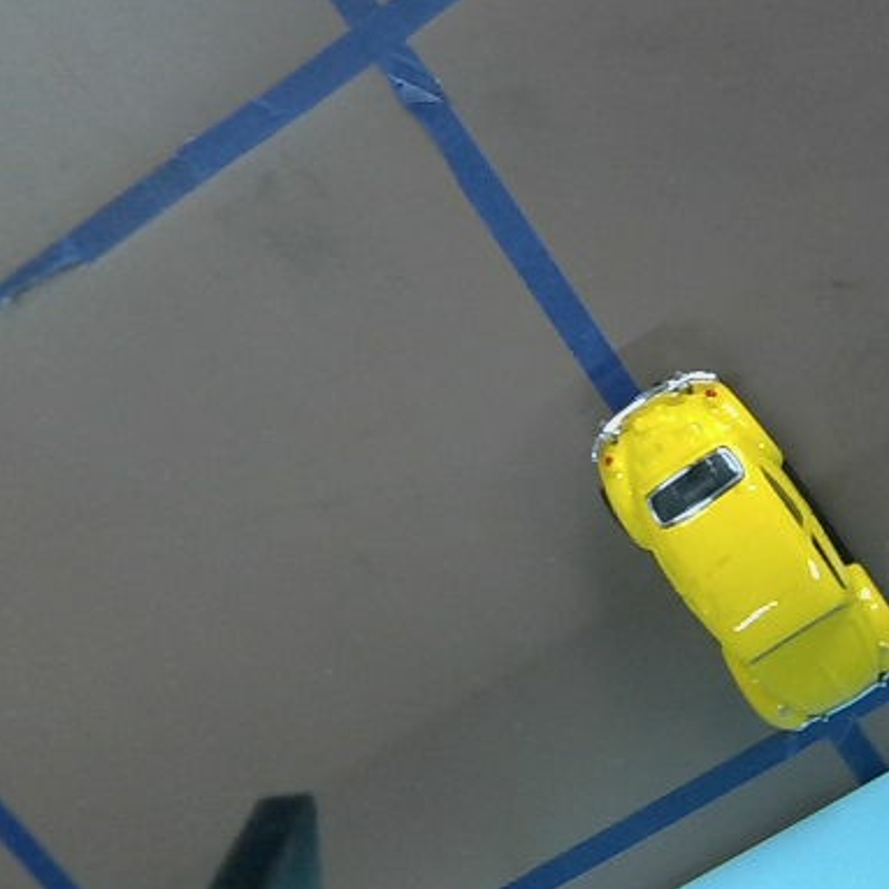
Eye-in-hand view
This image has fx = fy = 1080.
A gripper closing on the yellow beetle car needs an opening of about 4.3 cm.
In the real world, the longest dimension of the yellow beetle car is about 10.3 cm.
